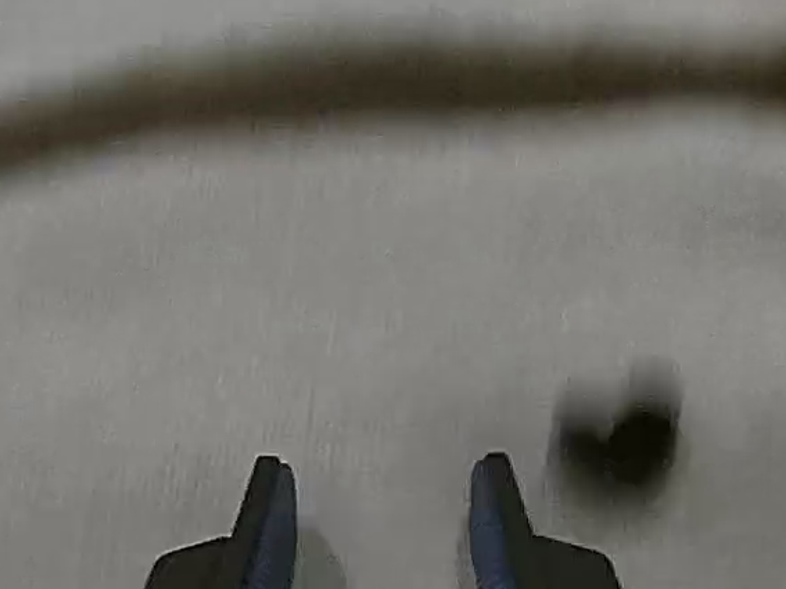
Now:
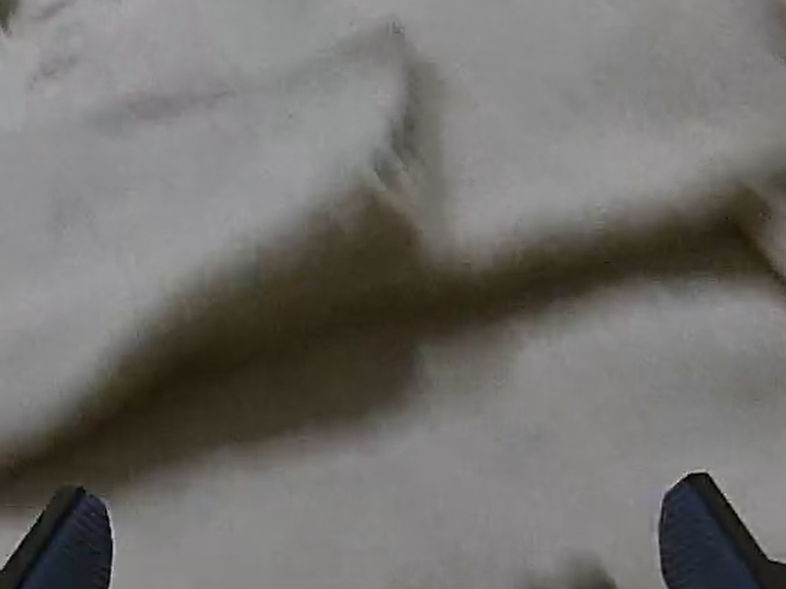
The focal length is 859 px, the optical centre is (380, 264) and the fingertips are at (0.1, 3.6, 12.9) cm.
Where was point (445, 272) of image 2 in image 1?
[480, 64]
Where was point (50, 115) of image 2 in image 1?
out of view
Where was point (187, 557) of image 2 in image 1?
[164, 300]
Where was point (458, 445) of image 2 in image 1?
[482, 237]
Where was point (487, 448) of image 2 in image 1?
[516, 244]
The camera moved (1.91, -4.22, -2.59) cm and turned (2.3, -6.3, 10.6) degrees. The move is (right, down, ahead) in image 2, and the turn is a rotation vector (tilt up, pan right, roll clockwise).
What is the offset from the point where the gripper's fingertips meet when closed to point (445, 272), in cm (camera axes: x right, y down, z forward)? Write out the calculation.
Same point in image 1: (480, 64)
Lens distortion: small
With the camera's turn undone = (480, 64) rotated by (-2.3, 6.3, -10.6) degrees = (539, 73)
Disparity in y = 73 − 272 = -199 px
Pixels from centre = 73 − 264 = -191 px
Depth = (focal length × move down − pixels from centre × move ahead) ÷ disparity = (859 × (-4.22) − (-191) × (-2.59)) ÷ (-199) = (-3624.98 − 494.69) ÷ (-199) = -4119.67 ÷ (-199) = 20.7 cm
Right of the camera = (x − centre x) × depth ÷ focal length = (445 − 380) × 20.7 ÷ 859 = 1.6 cm
Down from the camera = (y − centre y) × depth ÷ focal length = (272 − 264) × 20.7 ÷ 859 = 0.2 cm
From the fingertips = (right, down, depth) − fingertips = (1.6, 0.2, 20.7) − (0.1, 3.6, 12.9) = (1.5, -3.4, 7.8) cm
Is that point where the fingertips would close? no
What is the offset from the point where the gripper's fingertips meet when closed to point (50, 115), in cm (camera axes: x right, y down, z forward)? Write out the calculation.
Same point in image 1: out of view, so can't triangulate
Depth ≈ 32.9 cm
Right of the camera ≈ -13.5 cm
Down from the camera ≈ -6.1 cm
From the fingertips = (right, down, depth) − fingertips = (-13.5, -6.1, 32.9) − (0.1, 3.6, 12.9) = (-13.6, -9.7, 20.0) cm
Is that point where the fingertips would close? no
